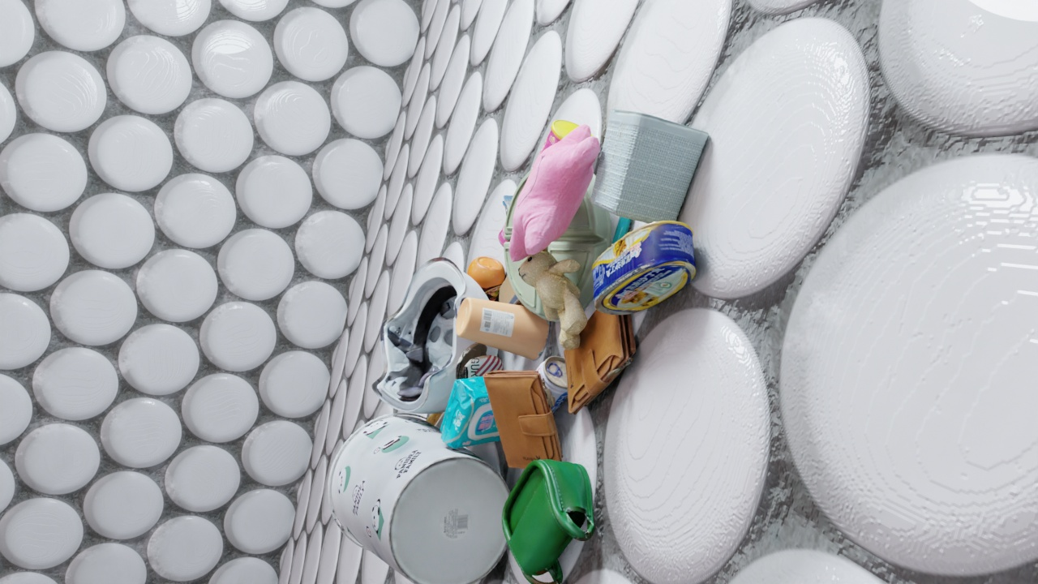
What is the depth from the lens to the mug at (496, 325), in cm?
109.0
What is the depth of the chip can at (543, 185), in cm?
112.4
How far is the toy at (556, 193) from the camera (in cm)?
92.8
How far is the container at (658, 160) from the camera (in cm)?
83.3
